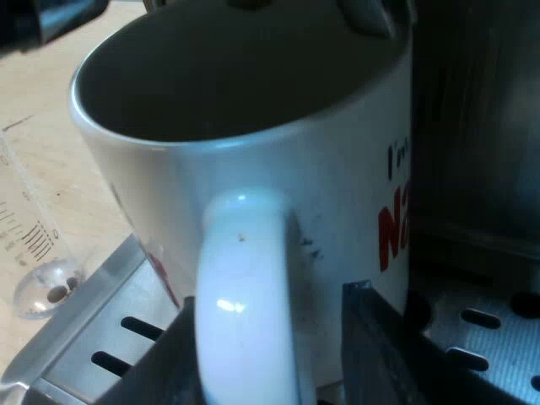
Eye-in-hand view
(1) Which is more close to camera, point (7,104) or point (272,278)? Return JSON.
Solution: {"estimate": "point (272,278)"}
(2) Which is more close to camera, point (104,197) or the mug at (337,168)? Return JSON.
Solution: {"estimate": "mug at (337,168)"}
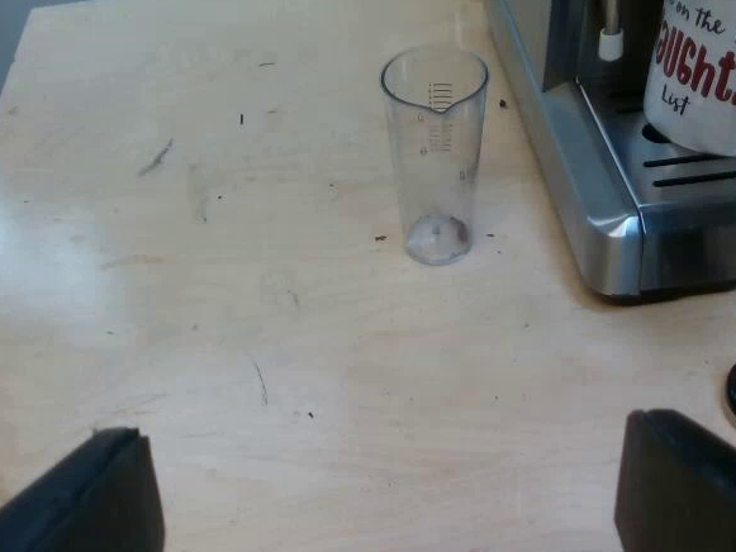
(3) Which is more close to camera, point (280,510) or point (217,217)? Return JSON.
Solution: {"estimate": "point (280,510)"}
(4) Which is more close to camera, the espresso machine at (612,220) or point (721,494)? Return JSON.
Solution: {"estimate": "point (721,494)"}
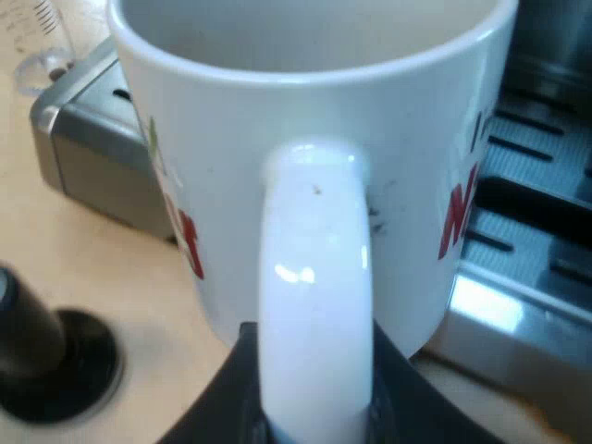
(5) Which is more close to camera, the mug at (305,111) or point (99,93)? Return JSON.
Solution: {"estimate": "mug at (305,111)"}
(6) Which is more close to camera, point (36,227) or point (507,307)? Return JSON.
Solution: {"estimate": "point (507,307)"}
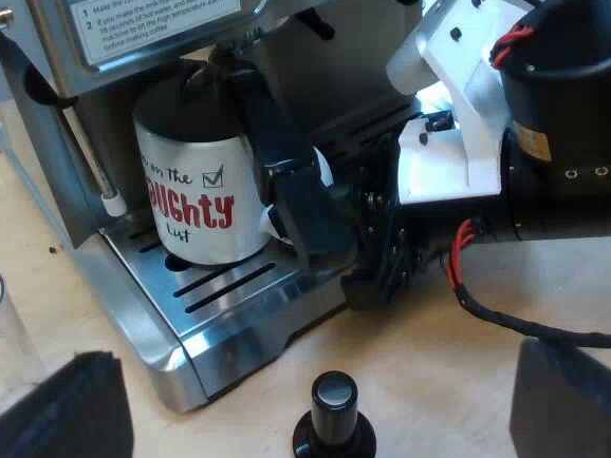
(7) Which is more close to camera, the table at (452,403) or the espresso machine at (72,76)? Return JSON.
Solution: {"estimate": "espresso machine"}
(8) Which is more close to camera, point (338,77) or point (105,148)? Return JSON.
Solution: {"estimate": "point (105,148)"}
